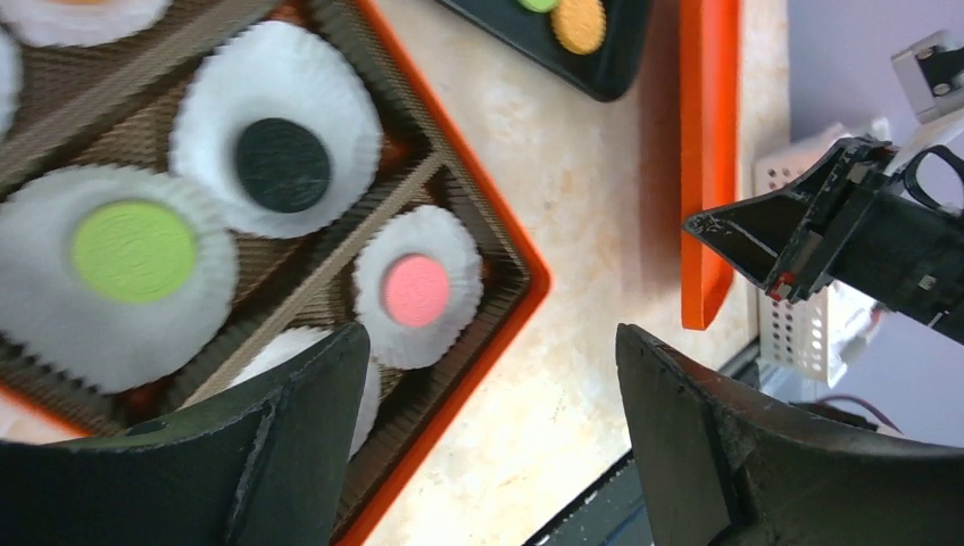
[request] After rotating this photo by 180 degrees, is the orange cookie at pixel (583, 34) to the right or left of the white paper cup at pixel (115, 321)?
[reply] left
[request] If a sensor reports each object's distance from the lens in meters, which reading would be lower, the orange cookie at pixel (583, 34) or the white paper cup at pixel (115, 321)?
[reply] the white paper cup
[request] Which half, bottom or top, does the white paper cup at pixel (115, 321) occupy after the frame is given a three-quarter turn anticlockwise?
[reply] top
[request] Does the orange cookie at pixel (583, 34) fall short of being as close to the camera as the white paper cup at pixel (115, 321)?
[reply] yes
